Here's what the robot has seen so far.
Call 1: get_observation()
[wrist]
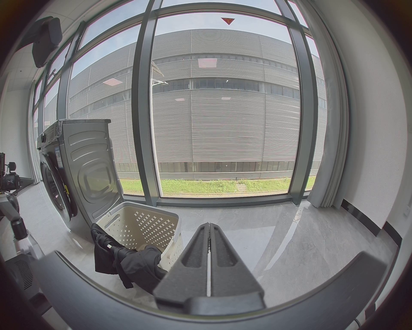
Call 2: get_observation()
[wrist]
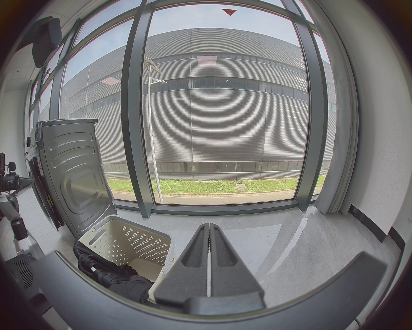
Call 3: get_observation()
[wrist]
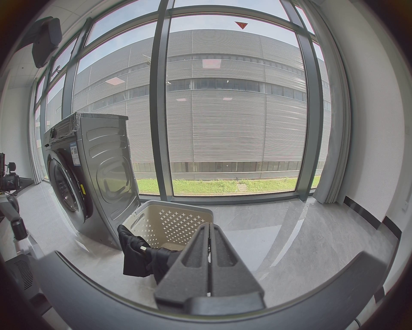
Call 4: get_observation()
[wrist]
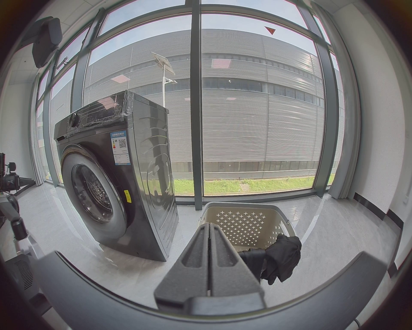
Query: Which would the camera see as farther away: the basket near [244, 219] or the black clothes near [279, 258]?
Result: The more distant is the basket.
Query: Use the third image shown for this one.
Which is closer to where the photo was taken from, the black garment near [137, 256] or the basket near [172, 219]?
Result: The black garment, I think.
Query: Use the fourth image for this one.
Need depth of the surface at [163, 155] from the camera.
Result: Close to 57 centimeters.
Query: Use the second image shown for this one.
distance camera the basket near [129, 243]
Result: I'd say 44 centimeters.
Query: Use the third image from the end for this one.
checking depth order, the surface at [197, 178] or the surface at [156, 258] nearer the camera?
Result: The surface at [156, 258] is nearer the lens.
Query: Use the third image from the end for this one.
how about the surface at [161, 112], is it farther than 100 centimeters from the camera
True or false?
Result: False.
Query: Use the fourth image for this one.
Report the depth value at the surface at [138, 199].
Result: Estimated at 35 centimeters.
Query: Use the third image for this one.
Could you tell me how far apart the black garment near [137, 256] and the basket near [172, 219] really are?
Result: Somewhere around 28 centimeters.
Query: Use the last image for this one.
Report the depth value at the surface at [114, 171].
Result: About 32 centimeters from the camera.
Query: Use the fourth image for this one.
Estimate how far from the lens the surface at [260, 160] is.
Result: It's about 100 centimeters away.
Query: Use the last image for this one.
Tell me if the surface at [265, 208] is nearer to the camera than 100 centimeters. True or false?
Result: True.
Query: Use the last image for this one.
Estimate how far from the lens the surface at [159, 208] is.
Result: It's roughly 49 centimeters from the lens.
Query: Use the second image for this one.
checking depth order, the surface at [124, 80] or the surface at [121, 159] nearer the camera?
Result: The surface at [124, 80] sits closer.
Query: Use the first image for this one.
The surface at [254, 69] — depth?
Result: Estimated at 72 centimeters.
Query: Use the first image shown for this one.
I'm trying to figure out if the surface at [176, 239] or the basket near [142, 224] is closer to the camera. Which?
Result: That's the surface at [176, 239].
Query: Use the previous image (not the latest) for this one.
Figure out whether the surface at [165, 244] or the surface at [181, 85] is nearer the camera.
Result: It's the surface at [165, 244].
